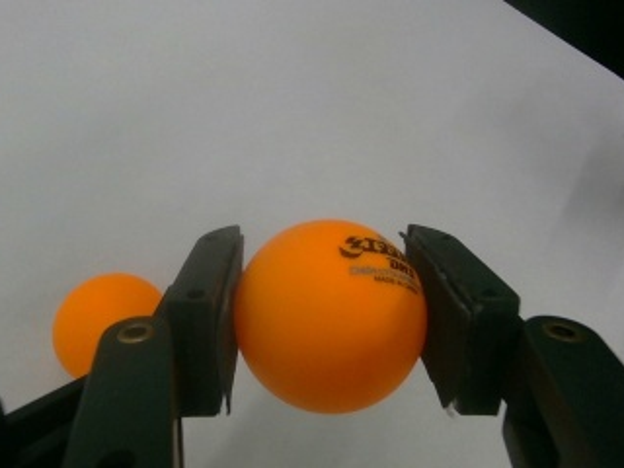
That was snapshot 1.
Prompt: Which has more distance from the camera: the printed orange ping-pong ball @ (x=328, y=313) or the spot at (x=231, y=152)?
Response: The spot at (x=231, y=152) is the farther one.

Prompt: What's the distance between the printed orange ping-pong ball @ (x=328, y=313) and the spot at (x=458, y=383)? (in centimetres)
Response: It's about 2.3 cm.

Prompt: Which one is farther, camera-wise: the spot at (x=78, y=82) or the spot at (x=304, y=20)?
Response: The spot at (x=304, y=20) lies farther out.

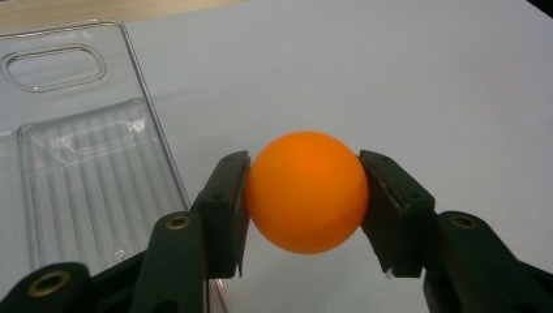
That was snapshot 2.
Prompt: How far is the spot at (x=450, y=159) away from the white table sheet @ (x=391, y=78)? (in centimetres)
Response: Roughly 10.4 cm in a straight line.

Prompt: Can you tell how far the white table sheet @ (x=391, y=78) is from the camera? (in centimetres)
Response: About 30.4 cm.

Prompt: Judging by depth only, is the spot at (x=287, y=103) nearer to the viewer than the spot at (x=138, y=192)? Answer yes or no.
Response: No

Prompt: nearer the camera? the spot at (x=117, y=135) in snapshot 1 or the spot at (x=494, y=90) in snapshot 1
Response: The spot at (x=117, y=135) in snapshot 1 is in front.

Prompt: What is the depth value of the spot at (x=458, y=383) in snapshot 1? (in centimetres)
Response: The spot at (x=458, y=383) in snapshot 1 sits about 6.7 cm away.

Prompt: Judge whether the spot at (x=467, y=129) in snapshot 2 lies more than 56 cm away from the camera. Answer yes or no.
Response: No

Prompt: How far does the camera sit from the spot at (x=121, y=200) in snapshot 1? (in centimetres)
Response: 19.7 cm.

